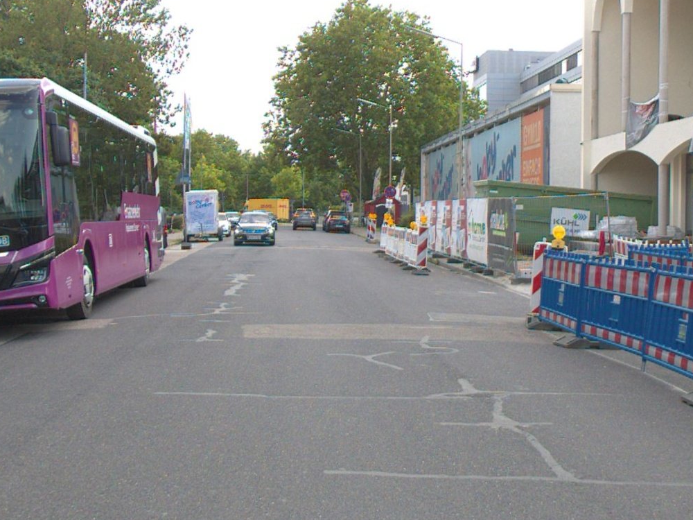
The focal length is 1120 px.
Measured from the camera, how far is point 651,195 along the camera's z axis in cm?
4150

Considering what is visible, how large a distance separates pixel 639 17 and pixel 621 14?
75 centimetres

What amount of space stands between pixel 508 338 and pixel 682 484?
741 cm

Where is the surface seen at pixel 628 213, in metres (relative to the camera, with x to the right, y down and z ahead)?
(9.82, -1.53, 38.49)

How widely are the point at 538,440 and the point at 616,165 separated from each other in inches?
1592

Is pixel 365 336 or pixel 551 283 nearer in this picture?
pixel 365 336

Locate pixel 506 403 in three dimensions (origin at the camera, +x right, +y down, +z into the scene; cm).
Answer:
(129, 110, 898)

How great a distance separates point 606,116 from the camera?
46390 mm

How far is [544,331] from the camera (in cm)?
1506

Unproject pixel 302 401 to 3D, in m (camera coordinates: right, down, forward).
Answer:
(-0.34, 1.07, 8.98)

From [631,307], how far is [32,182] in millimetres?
8321

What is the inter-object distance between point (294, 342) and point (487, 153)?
5838 centimetres

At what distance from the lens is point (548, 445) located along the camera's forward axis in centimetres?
745

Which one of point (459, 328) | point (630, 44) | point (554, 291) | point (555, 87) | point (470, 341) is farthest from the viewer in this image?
point (555, 87)

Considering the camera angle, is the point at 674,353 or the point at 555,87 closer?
the point at 674,353

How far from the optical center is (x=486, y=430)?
7854 mm

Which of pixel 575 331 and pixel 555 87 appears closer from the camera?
pixel 575 331

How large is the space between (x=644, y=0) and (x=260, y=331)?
121 ft

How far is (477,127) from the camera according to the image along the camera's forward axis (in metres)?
74.8

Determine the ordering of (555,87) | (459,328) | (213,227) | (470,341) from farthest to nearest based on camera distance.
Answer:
1. (213,227)
2. (555,87)
3. (459,328)
4. (470,341)

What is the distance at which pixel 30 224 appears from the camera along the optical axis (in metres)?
14.2

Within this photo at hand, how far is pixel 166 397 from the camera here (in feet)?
30.2

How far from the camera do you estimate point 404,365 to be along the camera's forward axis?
433 inches
